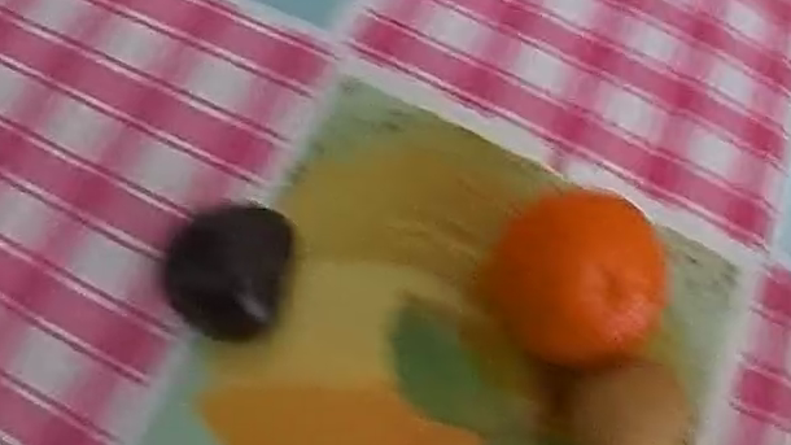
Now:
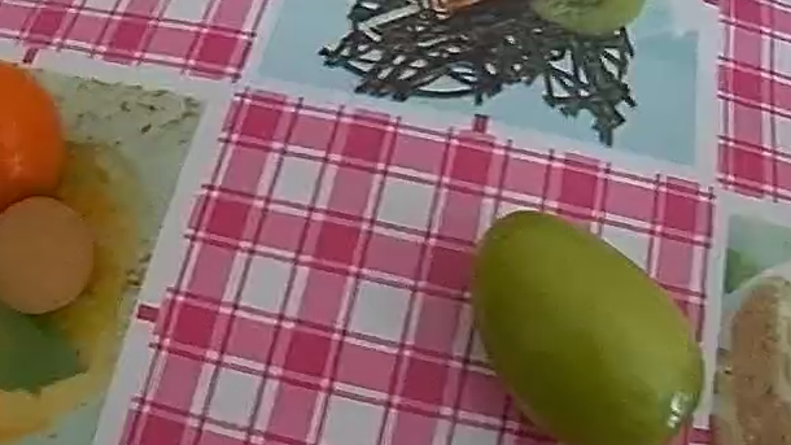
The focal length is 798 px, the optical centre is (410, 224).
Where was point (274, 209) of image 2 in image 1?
out of view
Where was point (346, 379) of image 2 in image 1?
out of view
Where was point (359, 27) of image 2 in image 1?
out of view
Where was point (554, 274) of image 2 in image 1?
out of view
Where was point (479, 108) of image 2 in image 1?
out of view
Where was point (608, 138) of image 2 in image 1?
out of view
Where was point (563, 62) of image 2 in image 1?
out of view
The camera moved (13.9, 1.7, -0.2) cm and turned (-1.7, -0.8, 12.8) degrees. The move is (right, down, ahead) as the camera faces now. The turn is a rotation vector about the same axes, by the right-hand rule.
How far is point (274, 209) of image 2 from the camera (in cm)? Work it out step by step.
In image 1: out of view, so can't triangulate
Depth ≈ 18.4 cm
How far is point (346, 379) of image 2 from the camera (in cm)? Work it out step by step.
In image 1: out of view, so can't triangulate
Depth ≈ 16.9 cm
